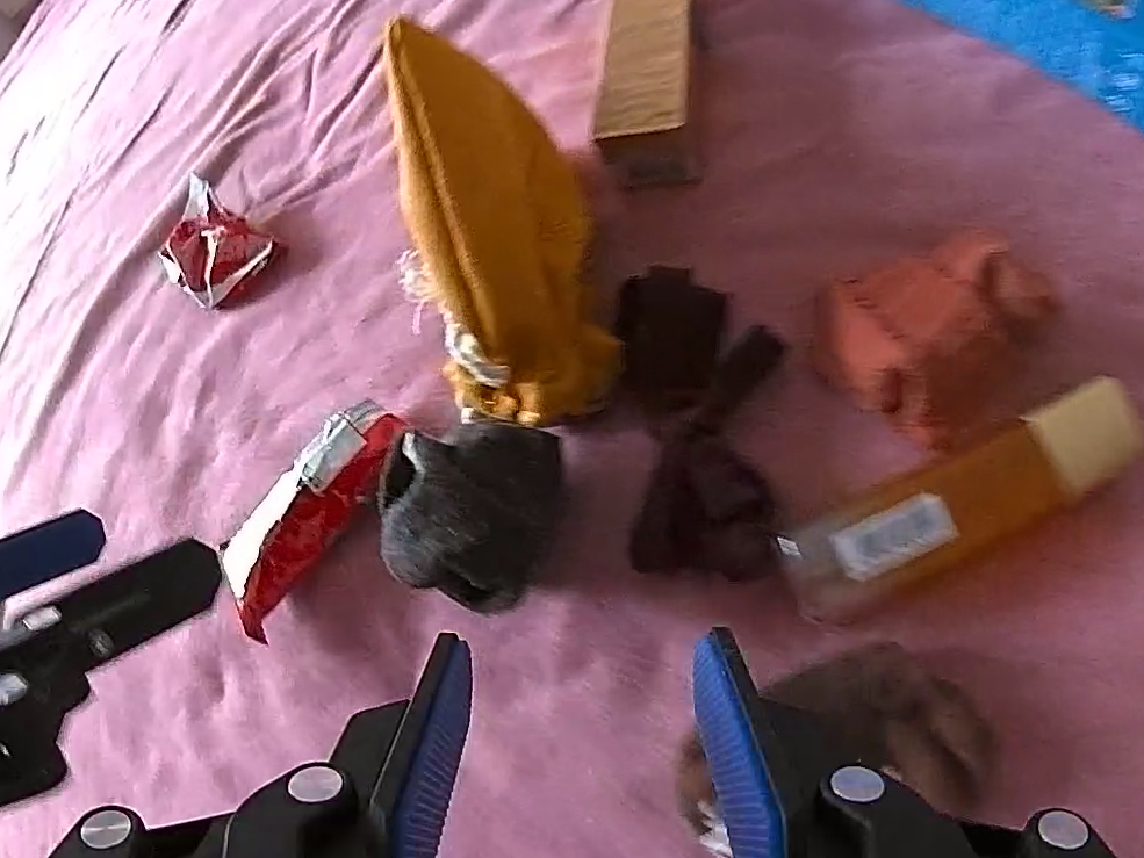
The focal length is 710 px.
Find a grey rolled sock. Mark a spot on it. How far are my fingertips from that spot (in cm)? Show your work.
Where the fingertips would meet: at (582, 668), depth ≈ 12.9 cm
Grey rolled sock: at (472, 521), depth ≈ 19.5 cm
Forward = object depth - fingertip depth = 19.5 - 12.9 = 6.6 cm
Right of the fingertips ≈ -3.0 cm
Down from the fingertips ≈ -2.3 cm
Straight-line distance = √(forward² + right² + down²) = √(6.6² + (-3.0)² + (-2.3)²) = 7.6 cm
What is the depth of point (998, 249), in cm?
18.2
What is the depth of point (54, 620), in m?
0.109
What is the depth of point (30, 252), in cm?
49.0
